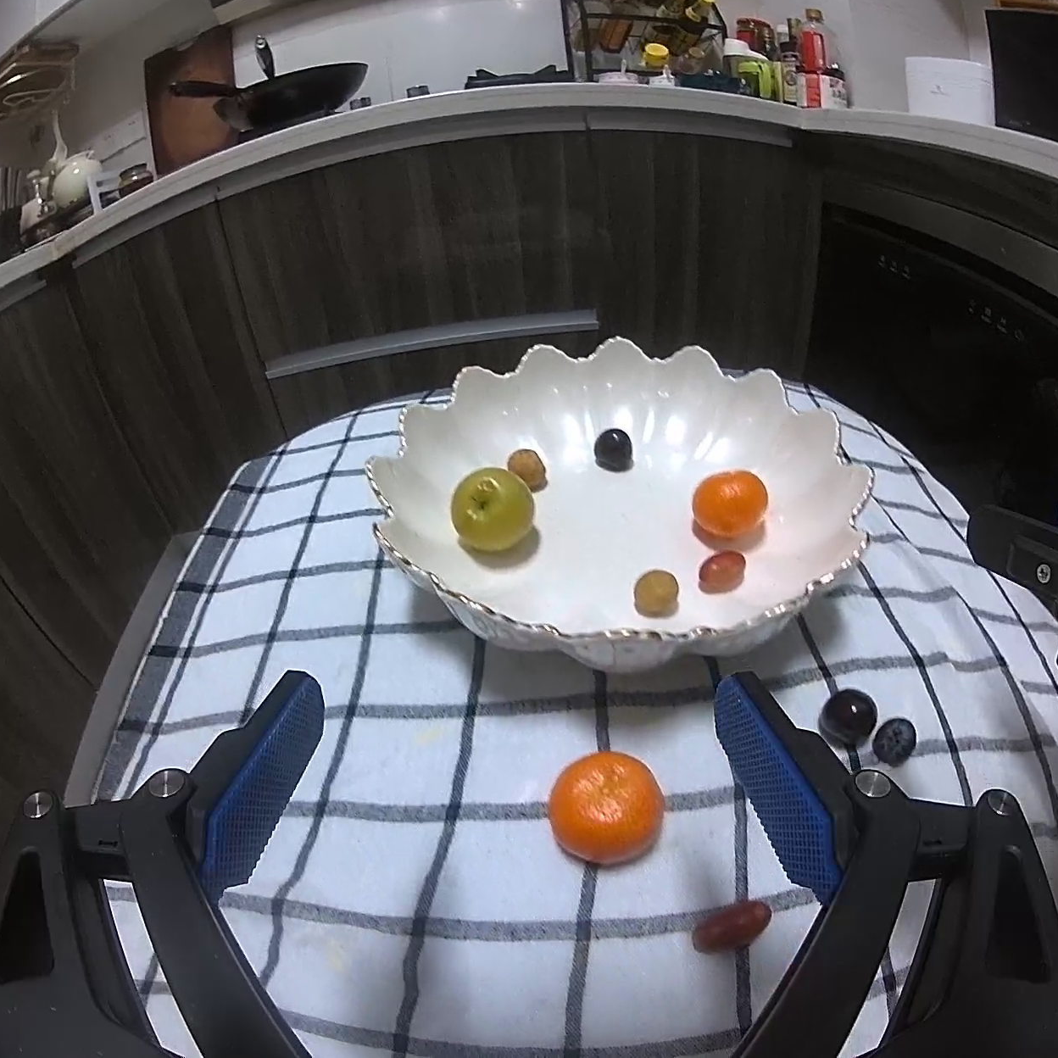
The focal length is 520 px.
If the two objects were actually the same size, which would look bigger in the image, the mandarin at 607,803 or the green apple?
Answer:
The mandarin.
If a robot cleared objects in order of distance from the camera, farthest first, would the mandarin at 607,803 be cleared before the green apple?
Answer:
No.
